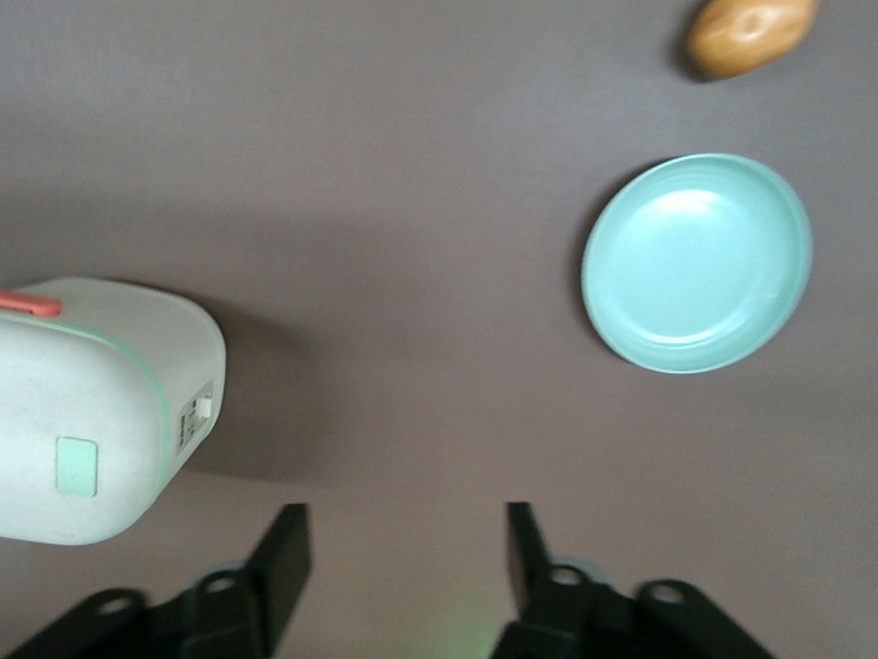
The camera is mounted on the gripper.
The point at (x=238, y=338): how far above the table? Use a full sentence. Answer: Measured up from the table, the point at (x=238, y=338) is at 0 millimeters.
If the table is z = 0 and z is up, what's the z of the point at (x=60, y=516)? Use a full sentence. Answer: The point at (x=60, y=516) is 178 millimeters above the table.
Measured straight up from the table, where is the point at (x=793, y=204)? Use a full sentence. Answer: Relative to the table, the height of the point at (x=793, y=204) is 21 millimeters.
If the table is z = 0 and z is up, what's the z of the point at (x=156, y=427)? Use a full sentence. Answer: Relative to the table, the height of the point at (x=156, y=427) is 152 millimeters.
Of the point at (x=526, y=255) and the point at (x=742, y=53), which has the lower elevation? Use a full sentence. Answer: The one that's lower is the point at (x=526, y=255).
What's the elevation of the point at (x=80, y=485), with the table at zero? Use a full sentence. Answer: Measured up from the table, the point at (x=80, y=485) is at 178 millimeters.
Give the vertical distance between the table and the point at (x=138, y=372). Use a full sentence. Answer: The point at (x=138, y=372) is 153 millimeters above the table.
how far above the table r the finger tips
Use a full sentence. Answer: The tool tip's height over the table is 354 millimeters.
